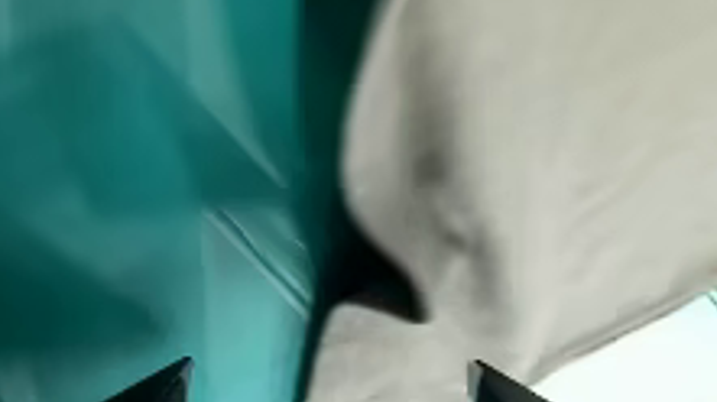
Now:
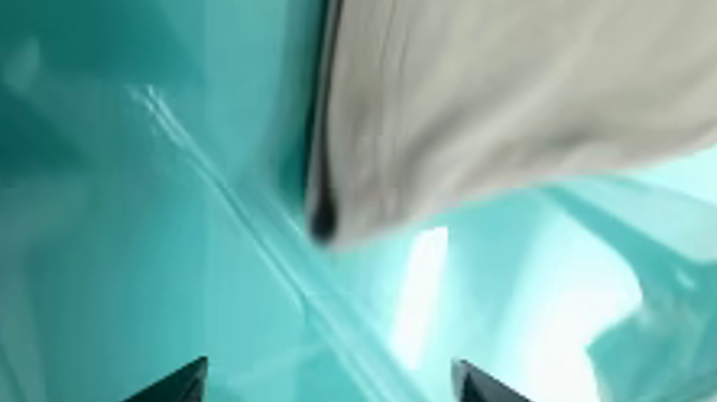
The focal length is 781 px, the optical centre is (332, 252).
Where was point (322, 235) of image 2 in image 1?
moved
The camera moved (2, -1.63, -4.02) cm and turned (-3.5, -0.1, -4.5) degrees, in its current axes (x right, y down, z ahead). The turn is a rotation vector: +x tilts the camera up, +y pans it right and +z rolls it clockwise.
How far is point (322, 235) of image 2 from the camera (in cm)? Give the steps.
In image 1: it moved, so can't triangulate
Depth by eye ≈ 24.0 cm
